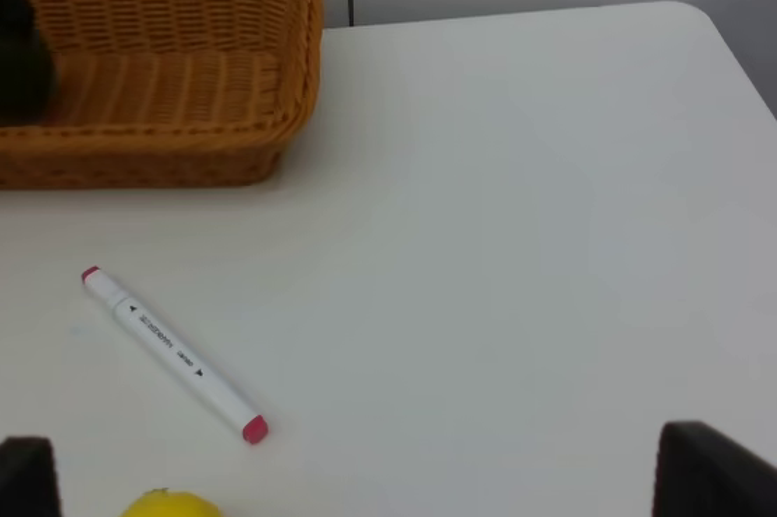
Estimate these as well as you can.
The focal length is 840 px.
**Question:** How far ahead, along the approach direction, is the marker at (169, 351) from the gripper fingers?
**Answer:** Looks like 286 mm.

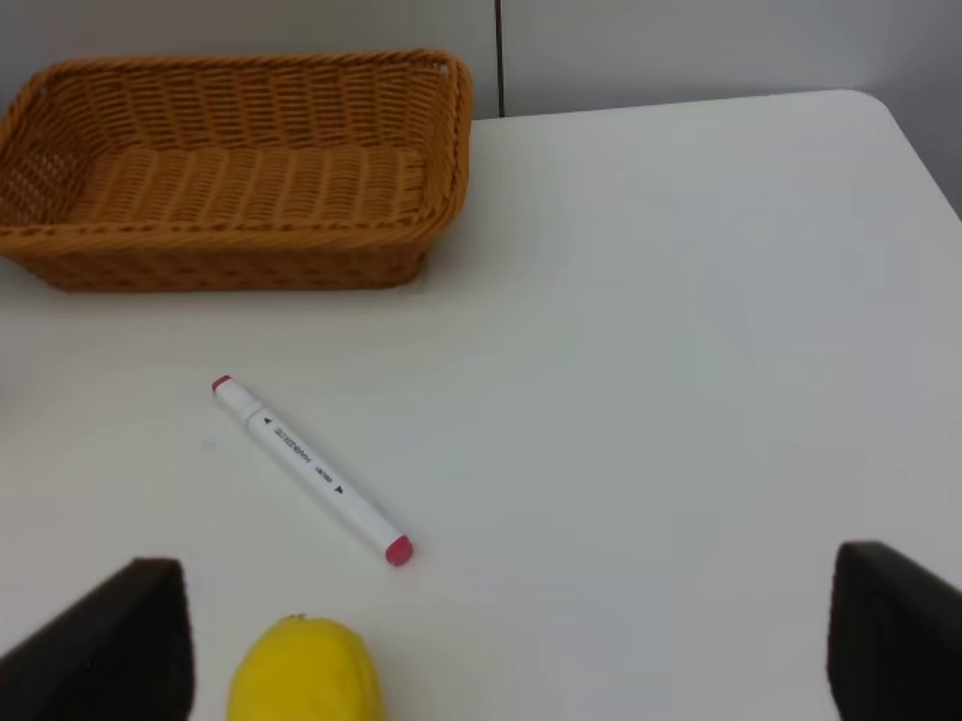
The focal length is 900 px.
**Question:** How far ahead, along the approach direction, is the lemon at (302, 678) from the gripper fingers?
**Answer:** Looks like 166 mm.

